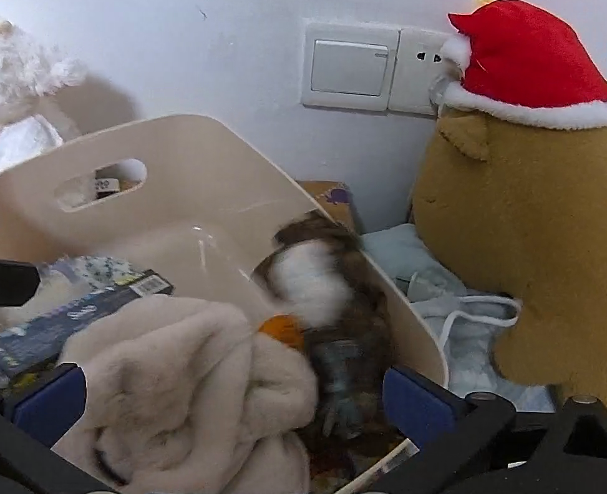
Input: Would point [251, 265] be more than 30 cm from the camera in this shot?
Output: Yes.
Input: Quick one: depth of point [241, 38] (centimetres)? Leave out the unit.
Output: 38.9
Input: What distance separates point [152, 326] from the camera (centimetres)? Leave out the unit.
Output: 19.5
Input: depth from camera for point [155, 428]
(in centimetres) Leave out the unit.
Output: 17.1
